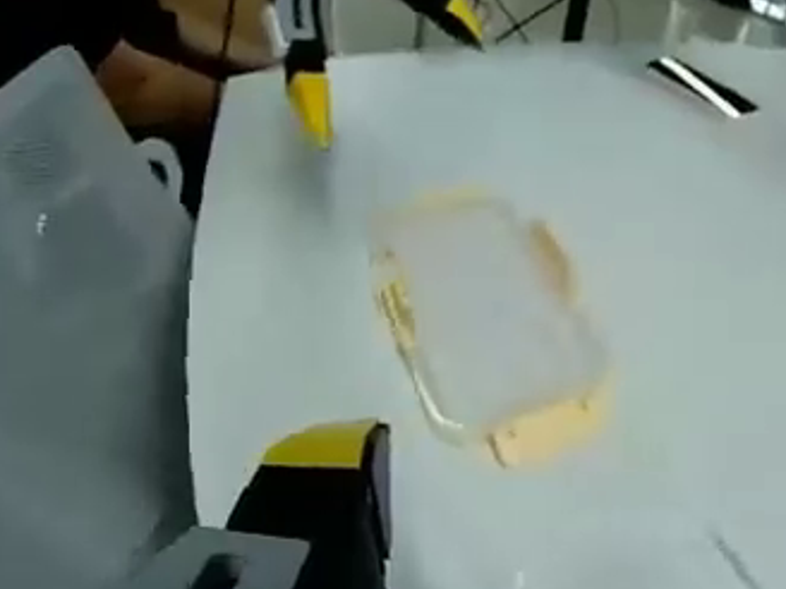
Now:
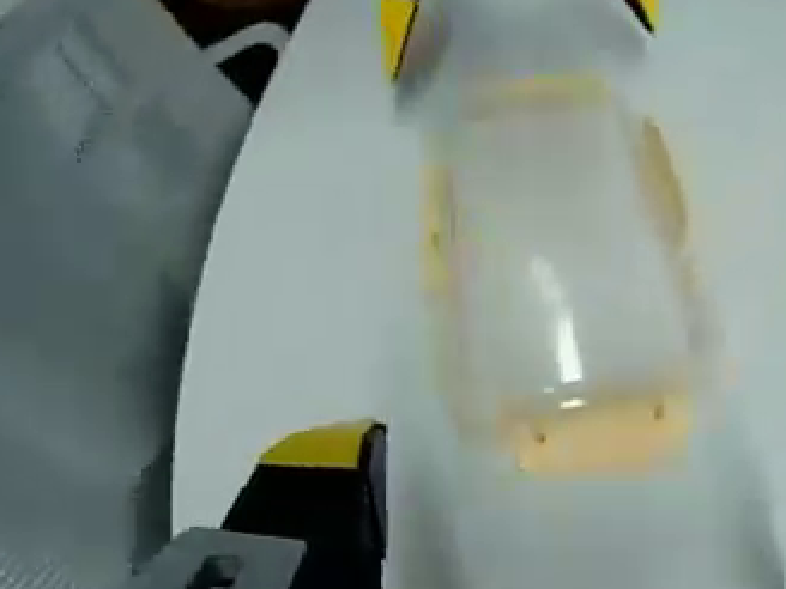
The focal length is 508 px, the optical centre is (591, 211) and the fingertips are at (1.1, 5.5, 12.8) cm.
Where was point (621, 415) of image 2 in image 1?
[554, 411]
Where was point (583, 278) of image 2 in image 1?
[505, 330]
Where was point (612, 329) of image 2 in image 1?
[534, 361]
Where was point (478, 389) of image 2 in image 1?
[448, 412]
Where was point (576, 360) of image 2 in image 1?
[514, 384]
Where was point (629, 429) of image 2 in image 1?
[562, 420]
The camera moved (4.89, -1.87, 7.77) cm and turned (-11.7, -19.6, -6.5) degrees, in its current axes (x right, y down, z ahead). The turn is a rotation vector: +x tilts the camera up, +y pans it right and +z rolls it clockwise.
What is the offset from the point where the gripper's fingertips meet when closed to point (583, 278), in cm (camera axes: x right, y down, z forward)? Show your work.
Same point in image 1: (505, 330)
Lens distortion: small
Corrected for the turn = (505, 330) rotated by (11.7, 19.6, 6.5) degrees = (674, 223)
Parallax in x = 674 - 583 = 91 px
Pixels from centre = 674 - 591 = 83 px
Depth = (focal length * move right - pixels from centre * move ahead) / parallax = (508 * 4.89 - 83 * 7.77) / 91 = (2484.12 - 644.91) / 91 = 1839.21 / 91 = 20.2 cm
Right of the camera = (x - centre x) * depth / focal length = (583 - 591) * 20.2 / 508 = -0.3 cm
Down from the camera = (y - centre y) * depth / focal length = (278 - 211) * 20.2 / 508 = 2.7 cm
From the fingertips = (right, down, depth) - fingertips = (-0.3, 2.7, 20.2) - (1.1, 5.5, 12.8) = (-1.4, -2.8, 7.4) cm
Between the fingers? no
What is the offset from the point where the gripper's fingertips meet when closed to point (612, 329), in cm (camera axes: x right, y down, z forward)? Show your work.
Same point in image 1: (534, 361)
Lens distortion: small
Corrected for the turn = (534, 361) rotated by (11.7, 19.6, 6.5) degrees = (699, 257)
Parallax in x = 699 - 612 = 87 px
Pixels from centre = 699 - 591 = 108 px
Depth = (focal length * move right - pixels from centre * move ahead) / parallax = (508 * 4.89 - 108 * 7.77) / 87 = (2484.12 - 839.16) / 87 = 1644.96 / 87 = 18.9 cm
Right of the camera = (x - centre x) * depth / focal length = (612 - 591) * 18.9 / 508 = 0.8 cm
Down from the camera = (y - centre y) * depth / focal length = (329 - 211) * 18.9 / 508 = 4.4 cm
From the fingertips = (right, down, depth) - fingertips = (0.8, 4.4, 18.9) - (1.1, 5.5, 12.8) = (-0.3, -1.1, 6.1) cm
Between the fingers? no
